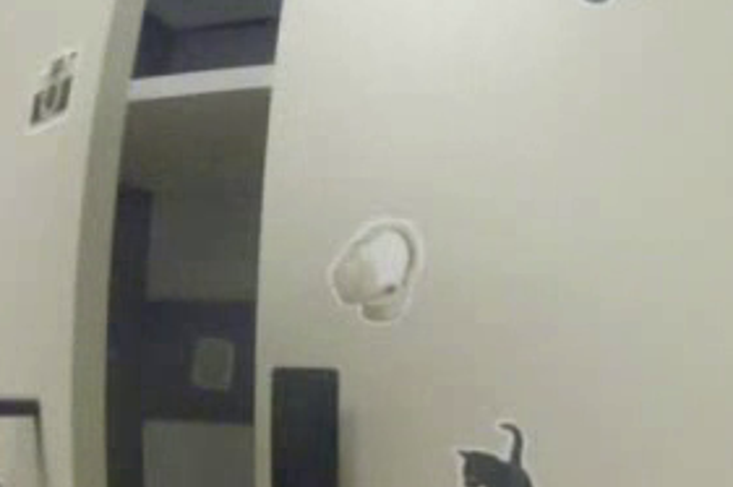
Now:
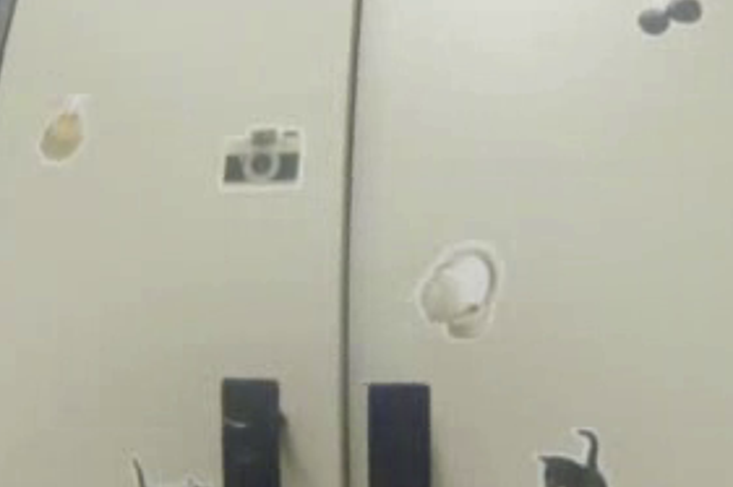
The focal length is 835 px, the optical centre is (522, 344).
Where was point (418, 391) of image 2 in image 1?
[327, 376]
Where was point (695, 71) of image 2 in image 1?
[639, 42]
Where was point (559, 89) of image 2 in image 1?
[493, 62]
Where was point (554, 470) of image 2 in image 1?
[474, 465]
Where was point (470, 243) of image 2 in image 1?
[390, 219]
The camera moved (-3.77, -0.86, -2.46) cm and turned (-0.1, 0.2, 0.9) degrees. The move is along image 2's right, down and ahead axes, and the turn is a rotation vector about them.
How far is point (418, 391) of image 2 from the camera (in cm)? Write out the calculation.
Match in image 1: (327, 376)
Lens distortion: too large to triangulate
Depth by eye ≈ 40.7 cm
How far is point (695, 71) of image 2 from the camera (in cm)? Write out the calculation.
Match in image 1: (639, 42)
Lens distortion: too large to triangulate
Depth by eye ≈ 41.4 cm
